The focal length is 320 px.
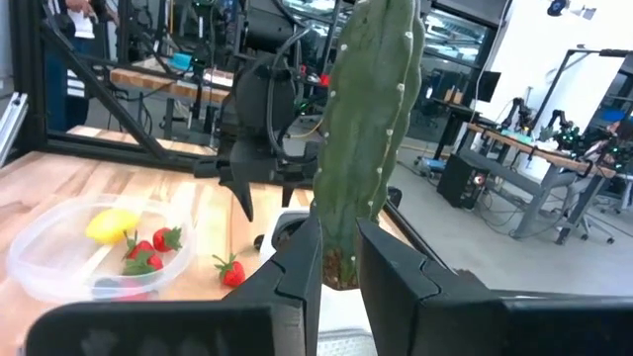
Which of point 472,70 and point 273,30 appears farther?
point 472,70

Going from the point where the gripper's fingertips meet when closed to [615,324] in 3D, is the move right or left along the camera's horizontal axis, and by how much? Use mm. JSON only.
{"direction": "right", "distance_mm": 23}

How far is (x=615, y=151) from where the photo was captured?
2.87 meters

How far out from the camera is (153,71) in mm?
1678

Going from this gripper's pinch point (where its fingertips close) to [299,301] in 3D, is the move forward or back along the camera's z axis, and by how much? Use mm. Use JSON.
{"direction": "back", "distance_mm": 52}

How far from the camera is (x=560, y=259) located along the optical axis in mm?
2867

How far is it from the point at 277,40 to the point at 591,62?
4737mm

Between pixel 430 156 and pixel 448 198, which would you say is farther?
pixel 430 156

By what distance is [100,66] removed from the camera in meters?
1.55

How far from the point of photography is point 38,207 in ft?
1.49

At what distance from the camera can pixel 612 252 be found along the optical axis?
3343mm

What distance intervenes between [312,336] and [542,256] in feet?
11.37

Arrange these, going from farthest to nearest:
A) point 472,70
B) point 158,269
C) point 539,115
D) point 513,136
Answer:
point 472,70 → point 539,115 → point 513,136 → point 158,269

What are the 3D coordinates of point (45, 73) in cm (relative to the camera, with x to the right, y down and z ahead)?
(-48.3, -18.3, 57.3)

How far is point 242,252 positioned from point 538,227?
369.8 cm

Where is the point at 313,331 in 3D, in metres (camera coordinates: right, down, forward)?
(-0.001, 0.034, 0.071)

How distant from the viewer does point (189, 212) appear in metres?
0.54

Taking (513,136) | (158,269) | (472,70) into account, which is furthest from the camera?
(472,70)

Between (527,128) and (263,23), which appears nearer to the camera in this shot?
(263,23)

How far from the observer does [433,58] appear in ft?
16.07

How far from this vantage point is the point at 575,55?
379.3cm

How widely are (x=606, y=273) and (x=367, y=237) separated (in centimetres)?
386.3

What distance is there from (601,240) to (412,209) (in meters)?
2.36

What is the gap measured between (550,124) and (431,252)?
360.6cm

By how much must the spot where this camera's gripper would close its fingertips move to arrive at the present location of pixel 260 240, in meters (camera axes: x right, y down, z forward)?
(-0.094, 0.080, 0.381)

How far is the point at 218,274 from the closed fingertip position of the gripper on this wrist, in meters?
0.36

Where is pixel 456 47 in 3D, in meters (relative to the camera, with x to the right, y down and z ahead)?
(2.112, -1.914, 4.804)
